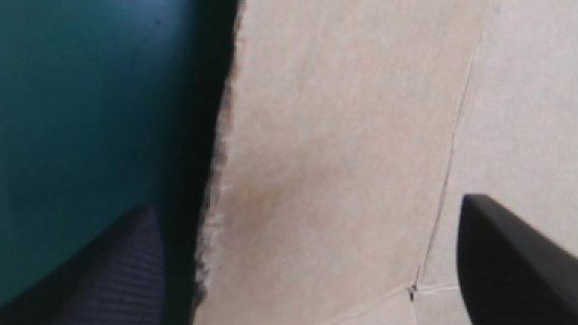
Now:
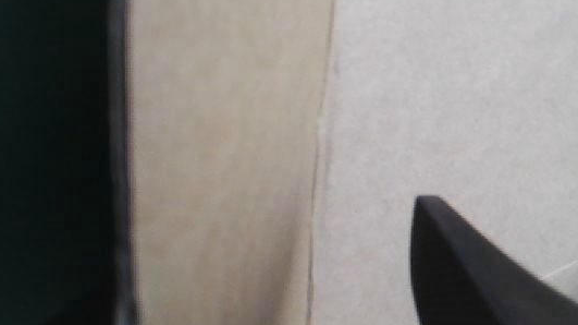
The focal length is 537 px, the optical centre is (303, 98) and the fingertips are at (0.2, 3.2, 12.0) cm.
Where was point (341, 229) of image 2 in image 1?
[476, 151]
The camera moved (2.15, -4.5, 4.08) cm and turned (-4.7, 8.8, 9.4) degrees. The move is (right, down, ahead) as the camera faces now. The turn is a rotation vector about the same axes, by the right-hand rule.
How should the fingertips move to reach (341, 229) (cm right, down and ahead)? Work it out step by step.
Match in image 1: (476, 151)
Lens distortion: small
With the camera's turn undone = (476, 151) rotated by (4.7, -8.8, -9.4) degrees = (391, 85)
Parallax in y = 85 − 229 = -144 px
Pixels from centre = 85 − 98 = -13 px
Depth = (focal length × move down − pixels from centre × move ahead) ÷ parallax = (537 × (-4.5) − (-13) × 4.08) ÷ (-144) = (-2416.5 − (-53.04)) ÷ (-144) = -2363.46 ÷ (-144) = 16.4 cm
Right of the camera = (x − centre x) × depth ÷ focal length = (341 − 303) × 16.4 ÷ 537 = 1.2 cm
Down from the camera = (y − centre y) × depth ÷ focal length = (229 − 98) × 16.4 ÷ 537 = 4.0 cm
Offset = (right, down, depth) − fingertips = (1.2, 4.0, 16.4) − (0.2, 3.2, 12.0) = (1.0, 0.8, 4.4) cm
Between the fingers? no
